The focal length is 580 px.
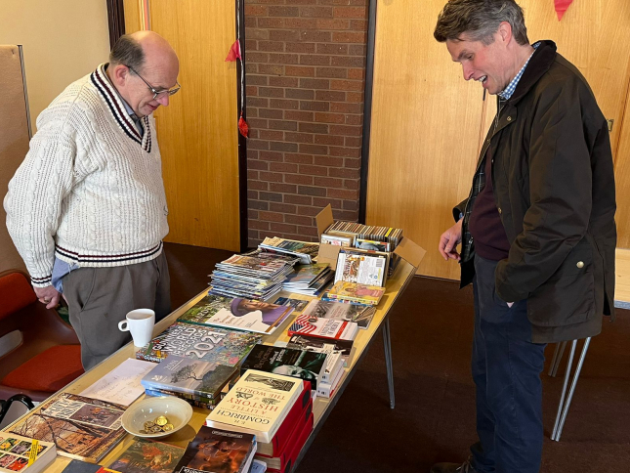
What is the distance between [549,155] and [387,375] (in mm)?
1622

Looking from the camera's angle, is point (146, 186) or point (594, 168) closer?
point (594, 168)

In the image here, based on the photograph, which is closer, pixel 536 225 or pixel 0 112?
pixel 536 225

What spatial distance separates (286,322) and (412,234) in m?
2.44

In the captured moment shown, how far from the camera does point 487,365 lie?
6.00 feet

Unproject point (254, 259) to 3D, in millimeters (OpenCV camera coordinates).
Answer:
(-227, 86, 2179)

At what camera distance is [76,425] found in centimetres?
133

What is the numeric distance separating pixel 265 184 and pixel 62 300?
2.03m

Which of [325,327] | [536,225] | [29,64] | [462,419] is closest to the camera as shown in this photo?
[536,225]

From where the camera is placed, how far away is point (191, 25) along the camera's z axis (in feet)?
13.6

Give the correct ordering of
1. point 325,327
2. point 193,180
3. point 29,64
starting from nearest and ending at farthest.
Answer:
point 325,327 → point 29,64 → point 193,180

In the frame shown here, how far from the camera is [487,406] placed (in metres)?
2.03

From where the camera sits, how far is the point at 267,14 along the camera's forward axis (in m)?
3.91

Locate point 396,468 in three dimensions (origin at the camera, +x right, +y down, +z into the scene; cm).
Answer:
(32, 92, 229)

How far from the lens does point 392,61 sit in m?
3.82

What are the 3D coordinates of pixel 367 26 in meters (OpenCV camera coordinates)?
(0.35, -1.37, 3.77)

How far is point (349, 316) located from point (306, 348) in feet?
0.94

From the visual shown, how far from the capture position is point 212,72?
4.19 metres

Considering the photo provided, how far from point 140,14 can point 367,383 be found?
10.3 ft

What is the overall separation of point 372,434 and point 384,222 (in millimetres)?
1972

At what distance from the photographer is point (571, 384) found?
245 centimetres

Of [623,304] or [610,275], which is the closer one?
[610,275]

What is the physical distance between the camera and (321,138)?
13.3ft
